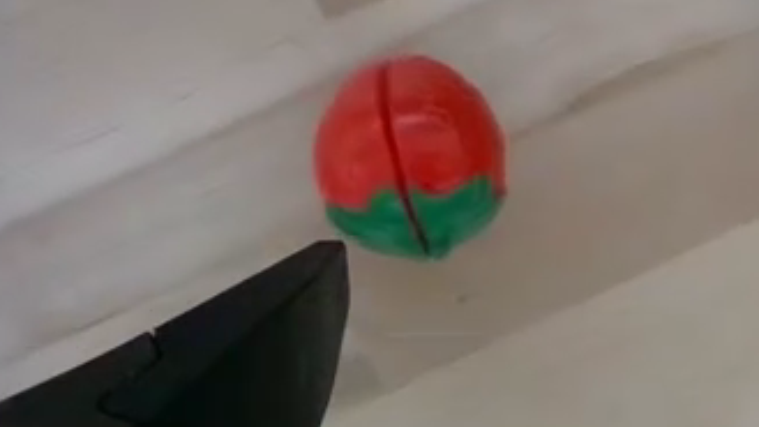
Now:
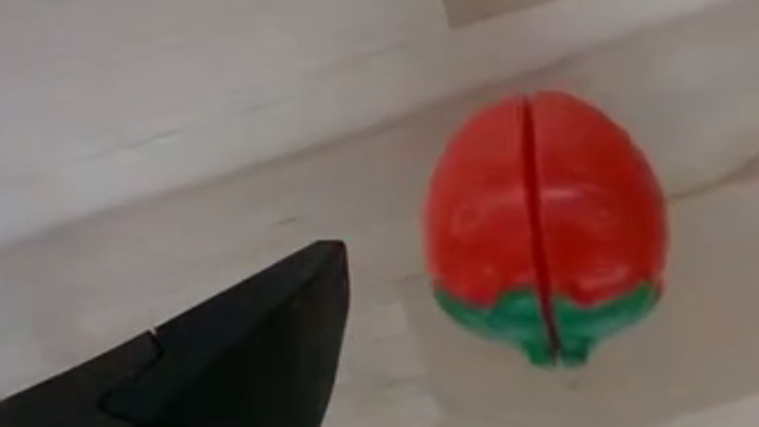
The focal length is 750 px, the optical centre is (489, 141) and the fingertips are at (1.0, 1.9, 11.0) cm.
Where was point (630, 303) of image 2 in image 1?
[473, 194]
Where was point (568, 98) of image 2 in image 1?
[420, 58]
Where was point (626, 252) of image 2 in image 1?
[465, 157]
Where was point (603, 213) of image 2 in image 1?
[445, 130]
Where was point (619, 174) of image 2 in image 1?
[458, 106]
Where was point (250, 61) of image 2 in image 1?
[170, 62]
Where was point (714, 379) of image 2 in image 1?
[574, 277]
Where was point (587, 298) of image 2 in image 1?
[435, 190]
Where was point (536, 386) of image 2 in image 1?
[429, 303]
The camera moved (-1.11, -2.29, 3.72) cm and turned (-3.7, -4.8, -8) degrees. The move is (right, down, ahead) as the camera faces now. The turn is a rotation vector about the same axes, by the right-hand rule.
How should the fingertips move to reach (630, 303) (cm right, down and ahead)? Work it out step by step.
Match in image 1: (473, 194)
Lens distortion: small
Corrected for the turn = (473, 194) rotated by (3.7, 4.8, 8) degrees = (532, 147)
Disparity in y = 147 - 303 = -156 px
Pixels from centre = 147 - 141 = 6 px
Depth = (focal length · move down - pixels from centre · move ahead) / disparity = (750 · (-2.29) - 6 · 3.72) / (-156) = (-1717.5 - 22.32) / (-156) = -1739.82 / (-156) = 11.2 cm
Right of the camera = (x - centre x) · depth / focal length = (630 - 489) · 11.2 / 750 = 2.1 cm
Down from the camera = (y - centre y) · depth / focal length = (303 - 141) · 11.2 / 750 = 2.4 cm
From the fingertips = (right, down, depth) - fingertips = (2.1, 2.4, 11.2) - (1.0, 1.9, 11.0) = (1.1, 0.5, 0.2) cm
Between the fingers? yes
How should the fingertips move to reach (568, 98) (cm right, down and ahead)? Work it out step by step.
Match in image 1: (420, 58)
Lens distortion: small
Corrected for the turn = (420, 58) rotated by (3.7, 4.8, 8) degrees = (498, 5)
Disparity in y = 5 - 98 = -93 px
Pixels from centre = 5 - 141 = -136 px
Depth = (focal length · move down - pixels from centre · move ahead) / disparity = (750 · (-2.29) - (-136) · 3.72) / (-93) = (-1717.5 - (-505.92)) / (-93) = -1211.58 / (-93) = 13.0 cm
Right of the camera = (x - centre x) · depth / focal length = (568 - 489) · 13.0 / 750 = 1.4 cm
Down from the camera = (y - centre y) · depth / focal length = (98 - 141) · 13.0 / 750 = -0.7 cm
From the fingertips = (right, down, depth) - fingertips = (1.4, -0.7, 13.0) - (1.0, 1.9, 11.0) = (0.4, -2.6, 2.0) cm
Between the fingers? no
